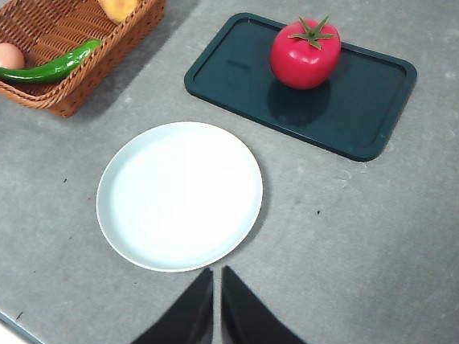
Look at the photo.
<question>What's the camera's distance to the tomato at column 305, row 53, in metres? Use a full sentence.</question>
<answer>The distance between the lens and the tomato at column 305, row 53 is 0.413 metres.</answer>
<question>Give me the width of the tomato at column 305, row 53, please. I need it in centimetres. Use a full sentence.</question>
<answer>A gripper closing on the tomato at column 305, row 53 needs an opening of about 8.1 centimetres.</answer>
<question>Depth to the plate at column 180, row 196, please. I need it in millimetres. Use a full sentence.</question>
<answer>The camera is separated from the plate at column 180, row 196 by 413 millimetres.</answer>
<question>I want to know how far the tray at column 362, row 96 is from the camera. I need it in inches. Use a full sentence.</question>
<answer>The tray at column 362, row 96 sits 17.8 inches from the camera.</answer>
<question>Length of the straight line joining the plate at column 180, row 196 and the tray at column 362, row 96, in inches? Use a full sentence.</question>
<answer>The plate at column 180, row 196 and the tray at column 362, row 96 sit about 10.1 inches from each other.</answer>
